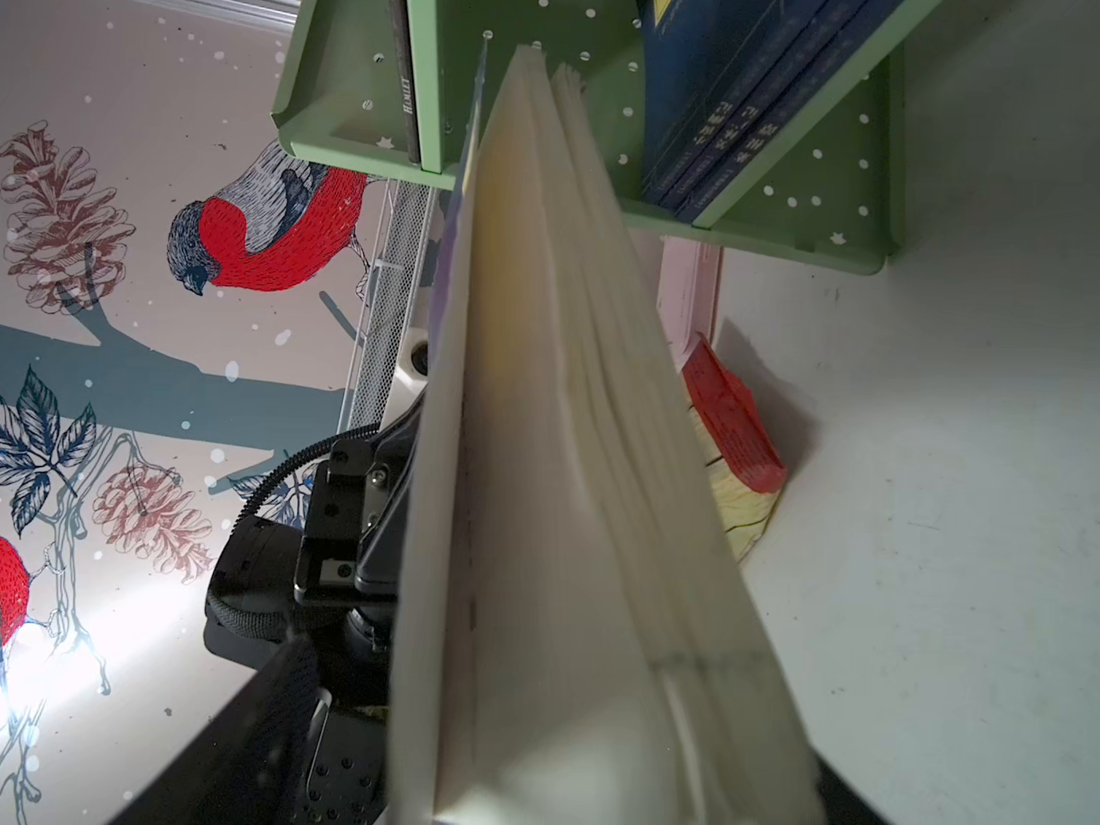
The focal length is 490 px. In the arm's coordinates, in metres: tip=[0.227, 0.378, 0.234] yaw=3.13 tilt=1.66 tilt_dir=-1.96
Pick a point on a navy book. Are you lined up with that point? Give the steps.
Navy book: at (886, 6)
Where the gripper would land if lowered vertically: right of the image
Gap right in the image ≈ 0.171 m, ignoring height (the point only appears left of the landing spot because of the viewpoint)
Gap up in the image ≈ 0.061 m
Image right, in the arm's axes = (cos(yaw), sin(yaw)) = (cos(3.13), sin(3.13)) = (-1.000, 0.012)
Image up, in the arm's axes = (-sin(yaw), cos(yaw)) = (-0.012, -1.000)
Move = gap right * image right + gap up * image up = 0.171 * (-1.000, 0.012) + 0.061 * (-0.012, -1.000) = (-0.172, -0.059) m
New position = tip + move = (0.227, 0.378) + (-0.172, -0.059) = (0.055, 0.319) m
Length of the move = sqrt((-0.172)^2 + (-0.059)^2) = 0.182 m
Lined up (within 0.02 m)? 0.182 >= 0.02, so no
